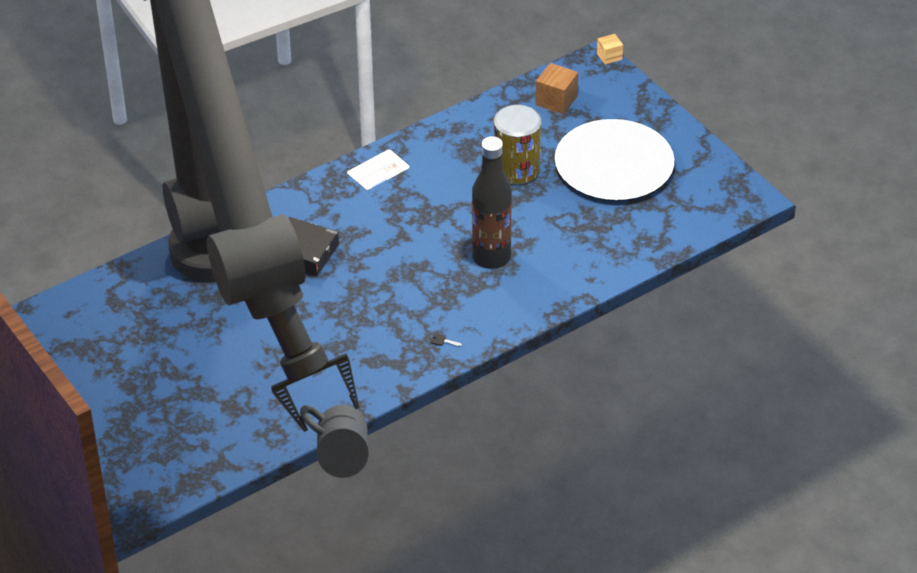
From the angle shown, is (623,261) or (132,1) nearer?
(623,261)

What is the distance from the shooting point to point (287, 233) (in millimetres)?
3118

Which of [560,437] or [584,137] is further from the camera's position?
[560,437]

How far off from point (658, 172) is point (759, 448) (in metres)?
0.72

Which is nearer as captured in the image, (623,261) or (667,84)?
(623,261)

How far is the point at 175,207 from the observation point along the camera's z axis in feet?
11.70

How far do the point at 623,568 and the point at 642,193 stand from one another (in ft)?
2.36

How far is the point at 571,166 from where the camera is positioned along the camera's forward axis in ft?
12.52

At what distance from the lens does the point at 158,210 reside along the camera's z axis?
4746 millimetres

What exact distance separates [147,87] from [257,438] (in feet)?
5.72

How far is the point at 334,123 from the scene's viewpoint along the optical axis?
4925 millimetres

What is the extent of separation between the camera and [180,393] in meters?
3.49

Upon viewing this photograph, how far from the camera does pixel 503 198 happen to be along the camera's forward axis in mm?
3573

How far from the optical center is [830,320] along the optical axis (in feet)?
14.83

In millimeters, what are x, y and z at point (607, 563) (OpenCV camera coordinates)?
(256, 477, 4116)

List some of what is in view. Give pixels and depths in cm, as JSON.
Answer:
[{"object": "can", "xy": [519, 142], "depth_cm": 373.4}, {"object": "mug", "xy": [339, 439], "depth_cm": 315.7}]

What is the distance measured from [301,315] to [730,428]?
1.05 m

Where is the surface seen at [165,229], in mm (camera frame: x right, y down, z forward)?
(-576, -112, 4706)
